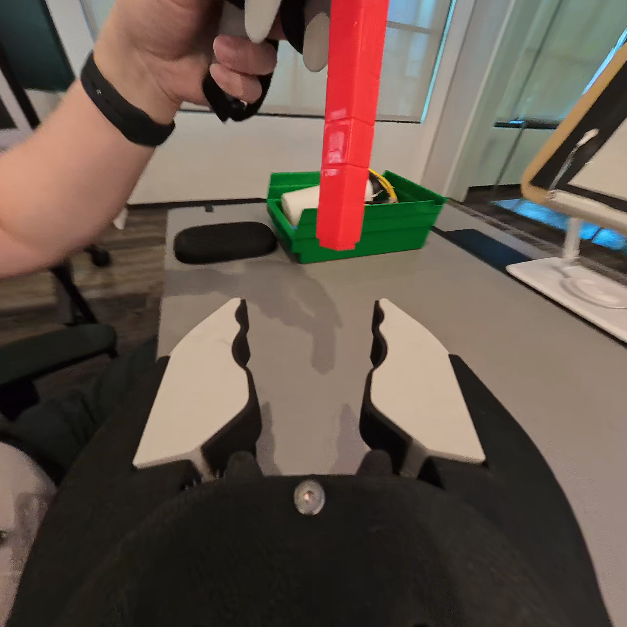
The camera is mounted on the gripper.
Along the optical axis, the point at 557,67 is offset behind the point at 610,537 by 2.965m.
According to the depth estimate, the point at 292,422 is 0.251m from the camera.
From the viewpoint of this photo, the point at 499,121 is 3.327m away.
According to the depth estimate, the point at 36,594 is 0.042m from the camera.
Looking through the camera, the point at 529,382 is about 0.302m away.
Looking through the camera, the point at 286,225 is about 0.470m away.
